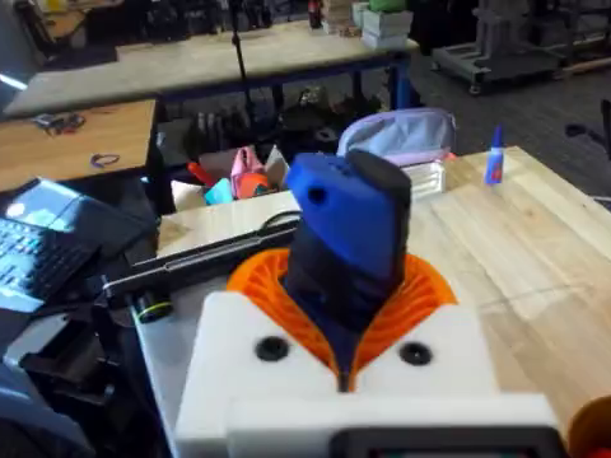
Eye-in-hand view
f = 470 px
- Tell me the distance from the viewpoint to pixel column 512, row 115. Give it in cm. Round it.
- 312 centimetres.
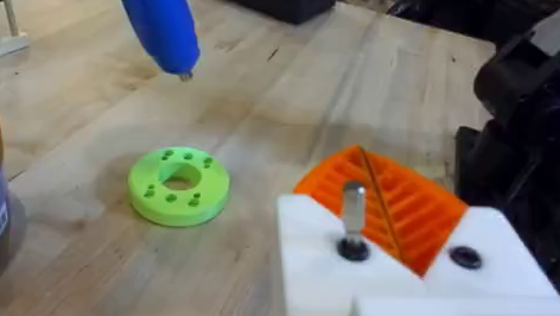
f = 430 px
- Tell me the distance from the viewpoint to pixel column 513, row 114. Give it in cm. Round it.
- 39 centimetres.
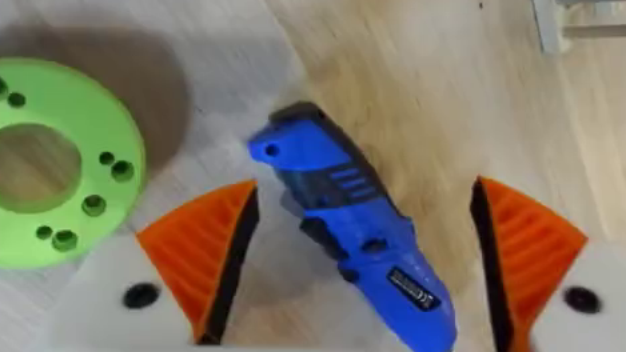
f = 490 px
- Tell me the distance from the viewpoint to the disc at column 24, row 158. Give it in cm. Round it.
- 22 centimetres.
